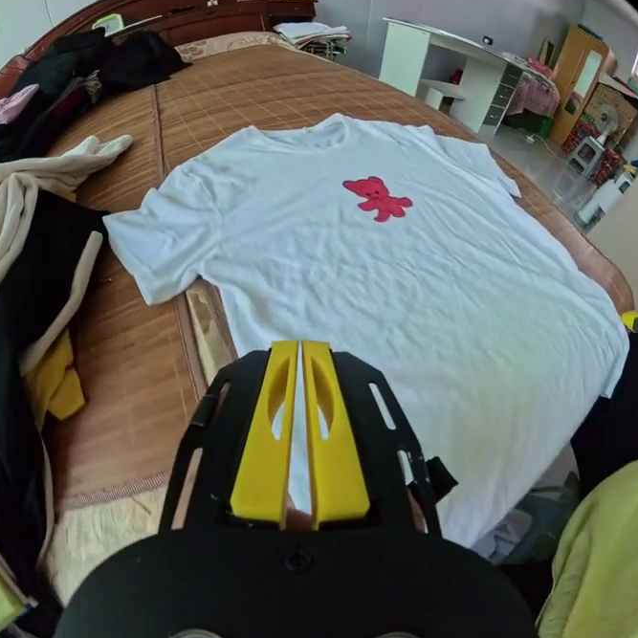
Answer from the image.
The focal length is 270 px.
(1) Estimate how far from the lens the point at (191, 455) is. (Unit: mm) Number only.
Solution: 65
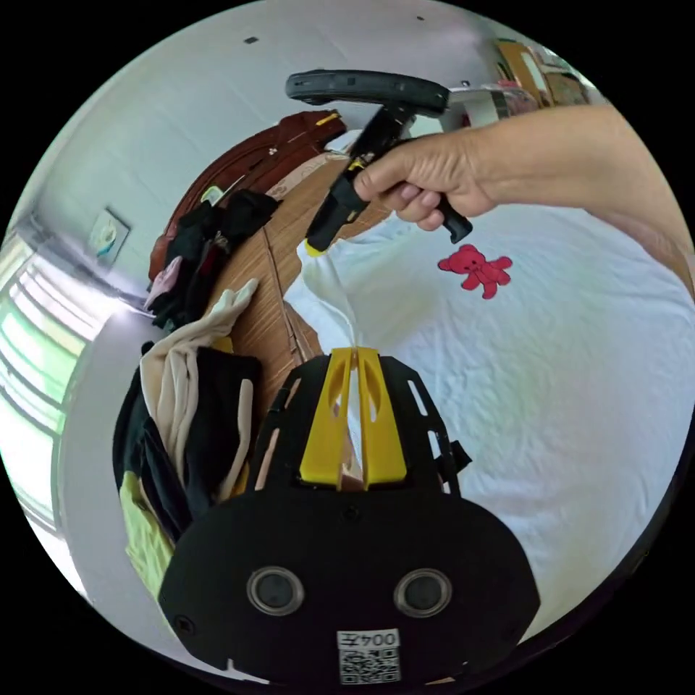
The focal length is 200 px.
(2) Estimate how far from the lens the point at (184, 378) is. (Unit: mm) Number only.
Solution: 357
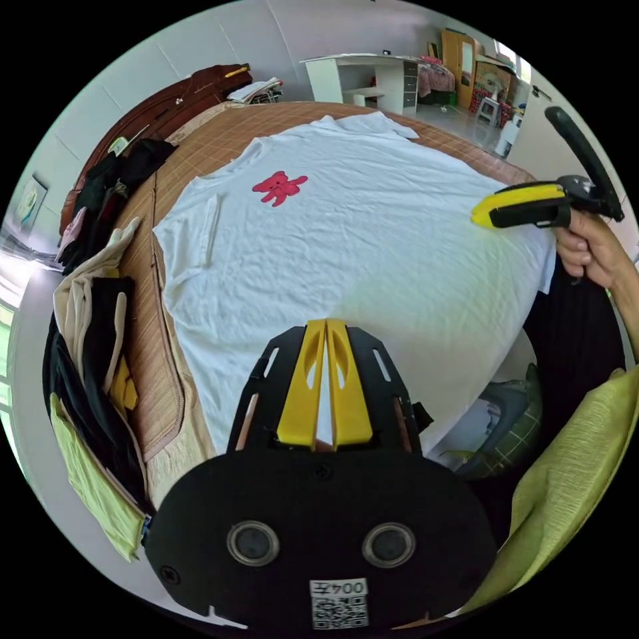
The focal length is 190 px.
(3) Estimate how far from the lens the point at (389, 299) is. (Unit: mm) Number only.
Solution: 202
